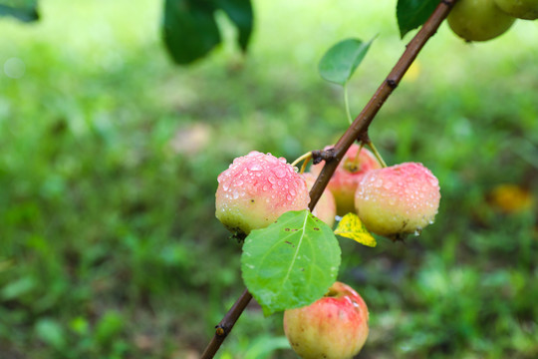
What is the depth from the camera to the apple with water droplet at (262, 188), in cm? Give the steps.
Opposite edges: (215, 216), (302, 177)
Real size across the view: about 4.6 cm
Size in pixels = sqrt((302 - 215)^2 + (216 - 177)^2) = 95 px
Focal length: about 1200 px
Depth = focal length * real size / size in pixels = 1200 * 4.6 / 95 = 58.1 cm
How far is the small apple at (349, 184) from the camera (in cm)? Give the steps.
Opposite edges: (326, 189), (376, 158)
Real size across the view: about 3.3 cm
Size in pixels = sqrt((376 - 326)^2 + (189 - 158)^2) = 59 px
Depth = focal length * real size / size in pixels = 1200 * 3.3 / 59 = 67.1 cm
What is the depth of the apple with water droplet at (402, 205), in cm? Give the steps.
Opposite edges: (354, 200), (440, 200)
Real size across the view: about 4.6 cm
Size in pixels = 440 - 354 = 86 px
Depth = focal length * real size / size in pixels = 1200 * 4.6 / 86 = 64.2 cm
